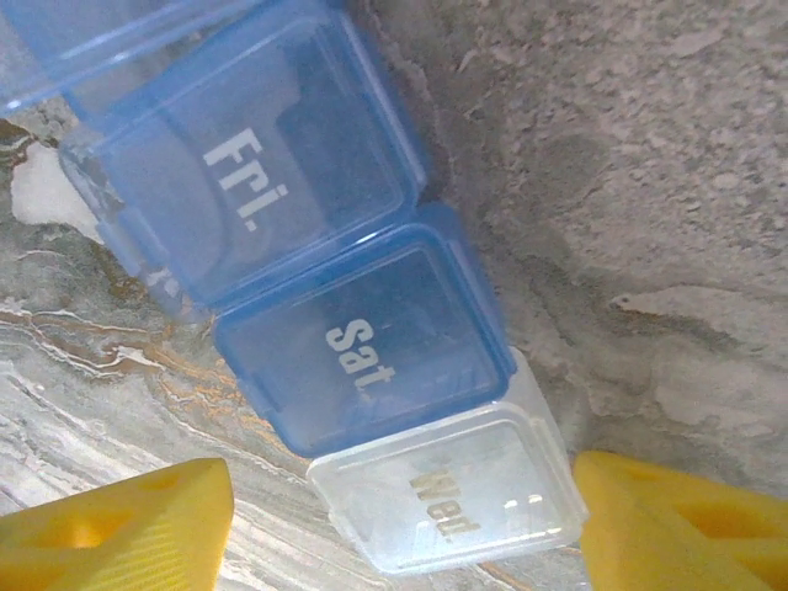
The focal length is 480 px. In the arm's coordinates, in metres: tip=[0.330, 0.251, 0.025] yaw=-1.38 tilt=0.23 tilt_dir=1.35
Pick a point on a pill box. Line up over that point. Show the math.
Pill box: at (472, 486)
Where the gripper would land: (401, 478)
Offset right in the picture ~ 0.013 m
Offset up in the picture ~ 0.007 m
Picture right, in the arm's axes = (cos(yaw), sin(yaw)) = (cos(-1.38), sin(-1.38)) = (0.190, -0.982)
Picture up, in the arm's axes = (-sin(yaw), cos(yaw)) = (0.982, 0.190)
Move = offset right * picture right + offset up * picture up = 0.013 * (0.190, -0.982) + 0.007 * (0.982, 0.190) = (0.009, -0.011) m
Target = tip + move = (0.330, 0.251) + (0.009, -0.011) = (0.339, 0.240) m
Length of the move = sqrt(0.009**2 + (-0.011)**2) = 0.014 m
Lined up before moving (within 0.02 m)? 0.014 < 0.02, so yes
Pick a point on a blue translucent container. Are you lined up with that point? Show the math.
Blue translucent container: at (378, 344)
Where the gripper would land: (401, 478)
Offset right in the picture ~ 0.000 m
Offset up in the picture ~ 0.035 m
Picture right, in the arm's axes = (cos(yaw), sin(yaw)) = (cos(-1.38), sin(-1.38)) = (0.190, -0.982)
Picture up, in the arm's axes = (-sin(yaw), cos(yaw)) = (0.982, 0.190)
Move = offset right * picture right + offset up * picture up = 0.000 * (0.190, -0.982) + 0.035 * (0.982, 0.190) = (0.034, 0.007) m
Target = tip + move = (0.330, 0.251) + (0.034, 0.007) = (0.364, 0.258) m
Length of the move = sqrt(0.034**2 + 0.007**2) = 0.035 m
Lined up (within 0.02 m)? 0.035 >= 0.02, so no
